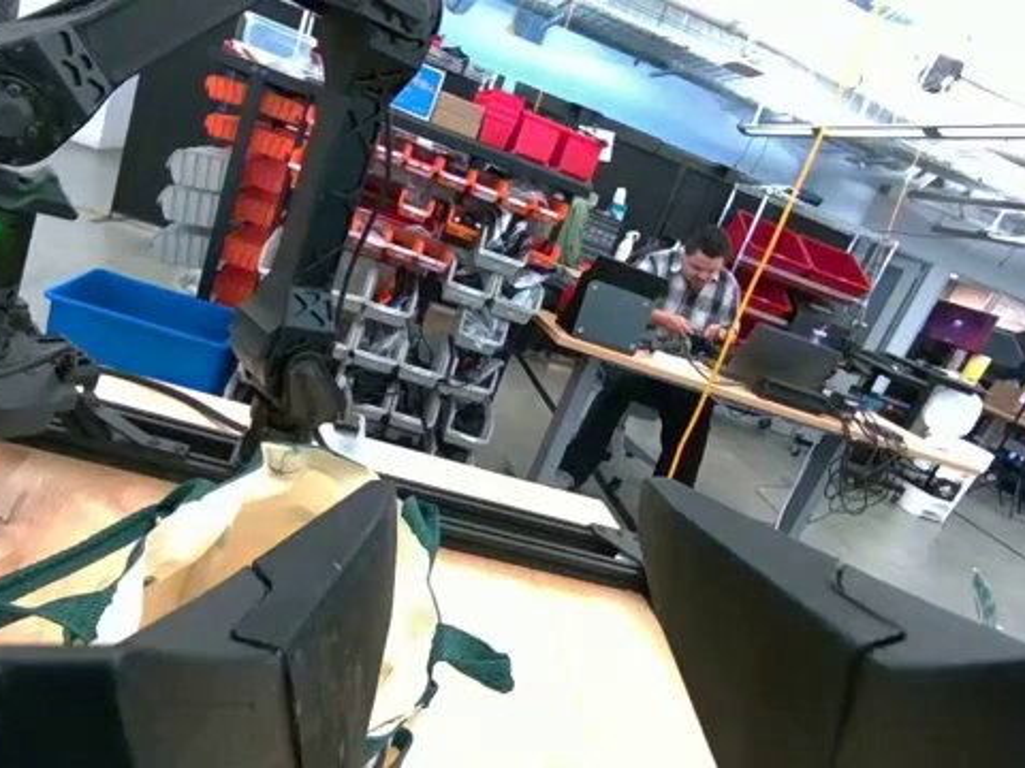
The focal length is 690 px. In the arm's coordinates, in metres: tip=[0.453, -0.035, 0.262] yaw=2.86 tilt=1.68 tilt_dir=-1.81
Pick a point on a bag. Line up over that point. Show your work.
Bag: pixel (197, 536)
Where the gripper would land: below the image
Gap right in the image: about -0.084 m
Gap up in the image: about 0.173 m
Image right, in the arm's axes = (cos(yaw), sin(yaw)) = (cos(2.86), sin(2.86)) = (-0.961, 0.278)
Image up, in the arm's axes = (-sin(yaw), cos(yaw)) = (-0.278, -0.961)
Move = gap right * image right + gap up * image up = -0.084 * (-0.961, 0.278) + 0.173 * (-0.278, -0.961) = (0.033, -0.190) m
Target = tip + move = (0.453, -0.035) + (0.033, -0.190) = (0.486, -0.225) m
Length of the move = sqrt(0.033^2 + (-0.190)^2) = 0.193 m
Already lined up (within 0.02 m)? 0.193 >= 0.02, so no
